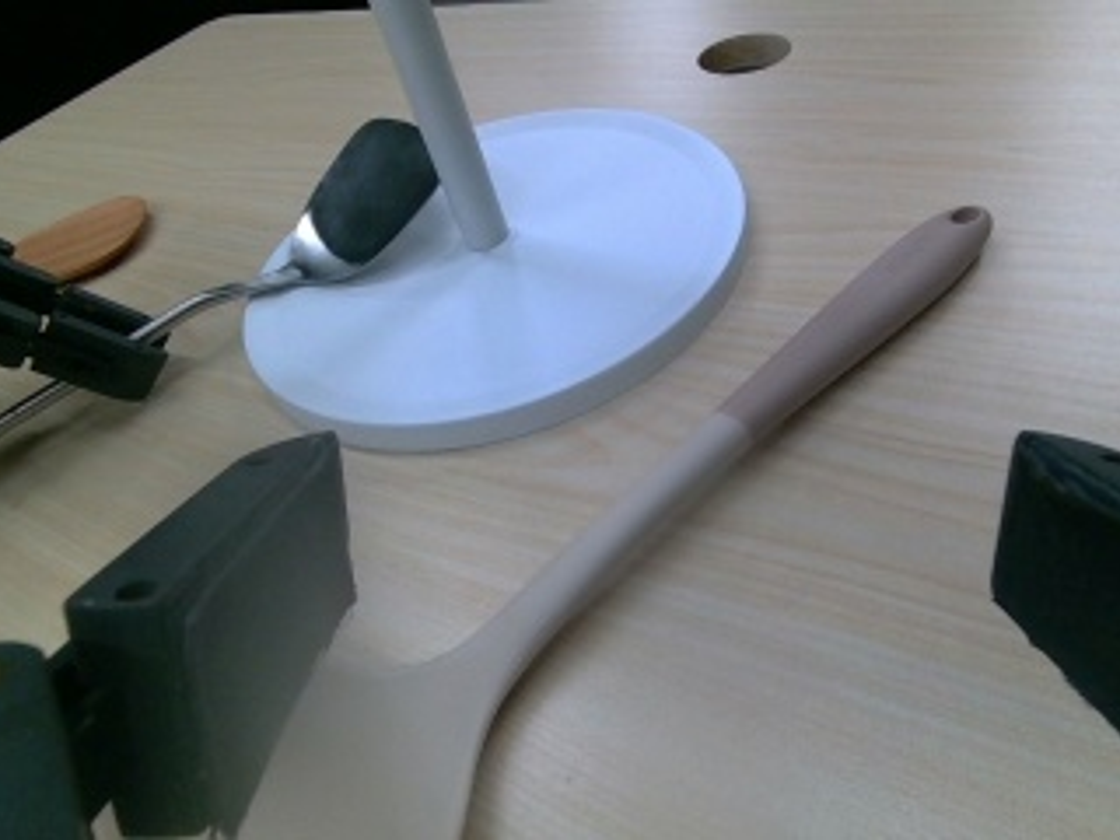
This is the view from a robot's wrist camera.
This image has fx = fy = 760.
- Ignore everything else; how wide is the wooden handle at [908, 278], in mm? Number only.
= 20
- How far away from the viewer does the wooden handle at [908, 278] sit, in mm? Number only.
= 239
- Measure the spoon at [372, 764] to the wooden handle at [908, 278], straight line. Use mm. Number only.
= 205
- Along the viewing direction, how far away is the spoon at [372, 764], in mm? Number only.
= 178
